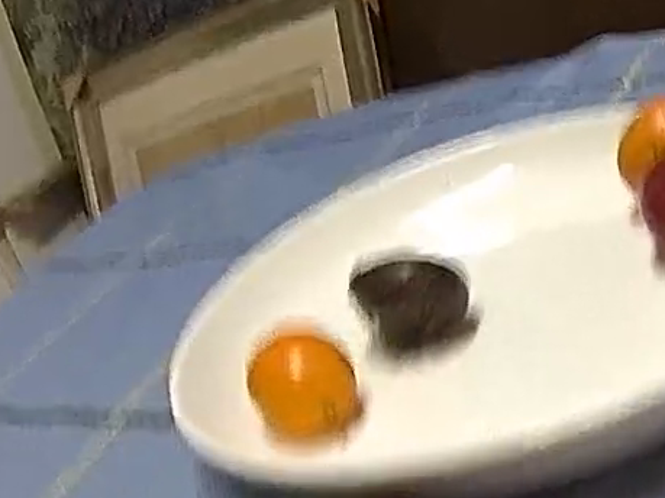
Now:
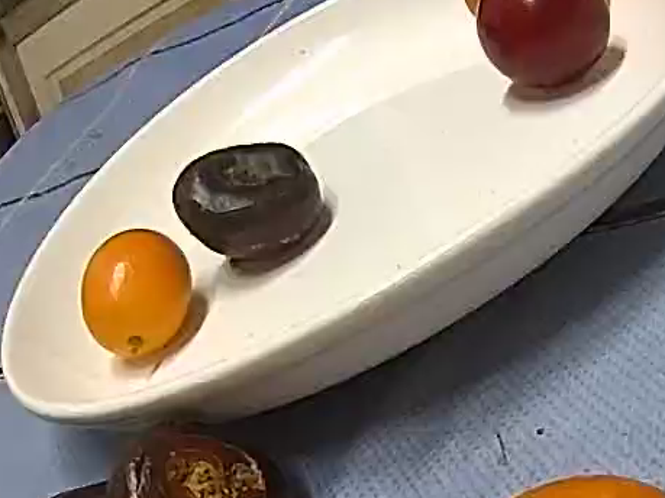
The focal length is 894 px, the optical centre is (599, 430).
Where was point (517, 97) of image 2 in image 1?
[663, 263]
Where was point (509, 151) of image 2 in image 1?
[660, 314]
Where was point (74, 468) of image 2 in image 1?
out of view
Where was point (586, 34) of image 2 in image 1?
out of view
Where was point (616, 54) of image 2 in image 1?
out of view
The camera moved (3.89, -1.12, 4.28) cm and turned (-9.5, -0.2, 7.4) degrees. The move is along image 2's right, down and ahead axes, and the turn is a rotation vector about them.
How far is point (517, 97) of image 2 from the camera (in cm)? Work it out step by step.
Same point in image 1: (663, 263)
Lens distortion: too large to triangulate
Depth ≈ 27.1 cm
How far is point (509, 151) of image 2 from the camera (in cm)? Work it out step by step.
Same point in image 1: (660, 314)
Lens distortion: too large to triangulate
Depth ≈ 25.1 cm
